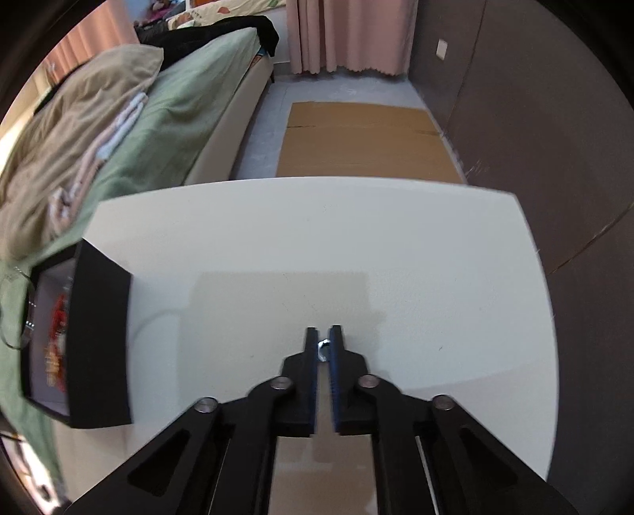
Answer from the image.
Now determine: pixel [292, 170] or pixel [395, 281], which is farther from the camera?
Pixel [292, 170].

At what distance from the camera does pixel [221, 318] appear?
About 5.4 inches.

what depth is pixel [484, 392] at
About 4.3 inches.

